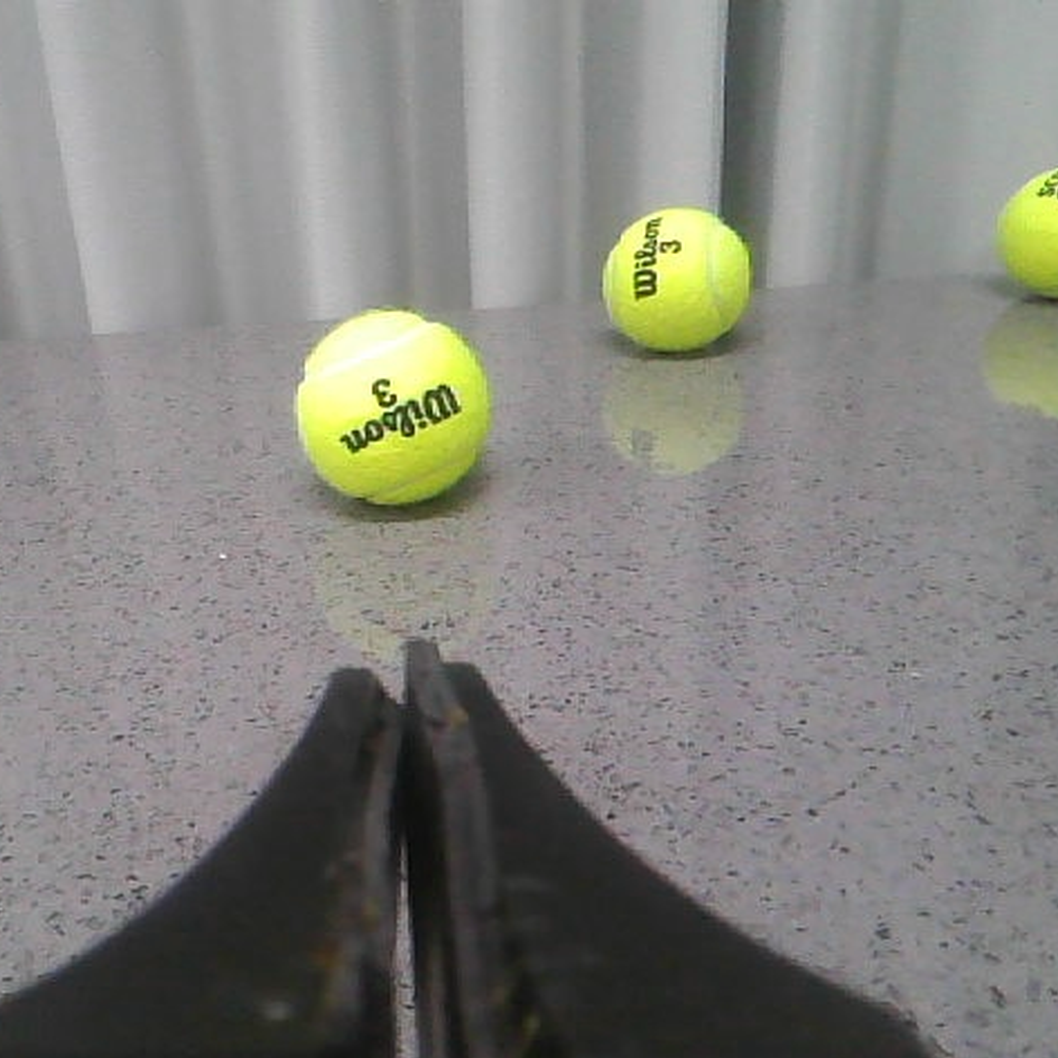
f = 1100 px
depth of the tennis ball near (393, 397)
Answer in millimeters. Looks like 355 mm.
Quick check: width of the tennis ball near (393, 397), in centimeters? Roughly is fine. Somewhere near 6 cm.
